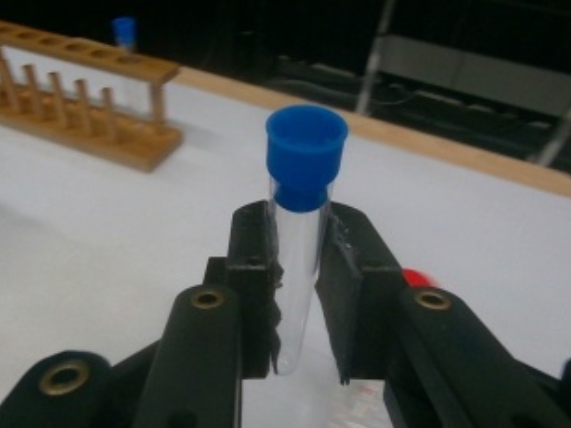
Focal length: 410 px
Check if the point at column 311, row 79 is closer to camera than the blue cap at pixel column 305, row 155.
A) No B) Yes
A) No

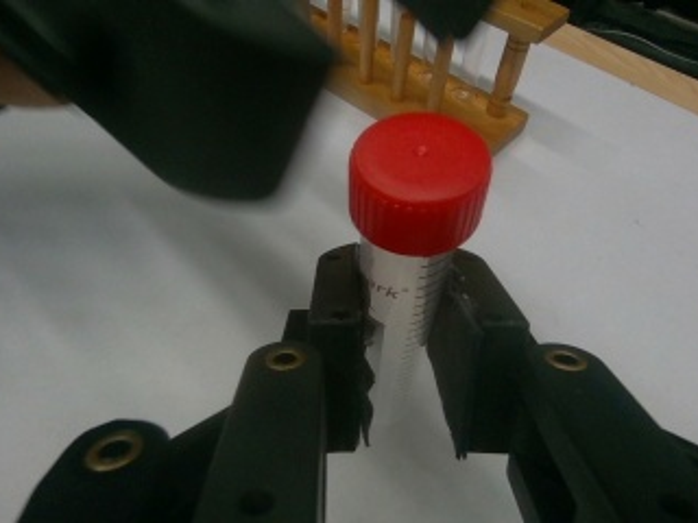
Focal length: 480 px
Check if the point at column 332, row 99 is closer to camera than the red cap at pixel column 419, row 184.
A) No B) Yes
A) No

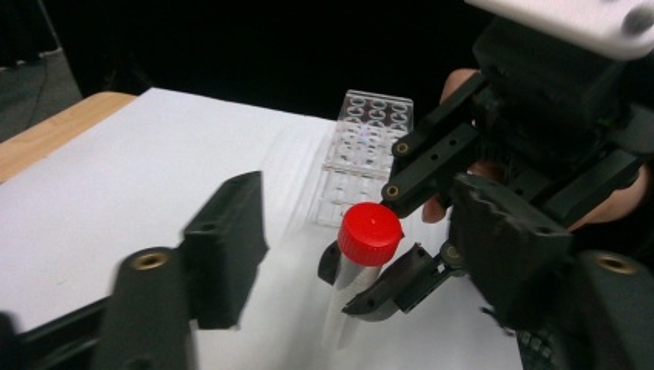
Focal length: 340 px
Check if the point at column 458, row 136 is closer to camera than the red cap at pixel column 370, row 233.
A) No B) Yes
A) No

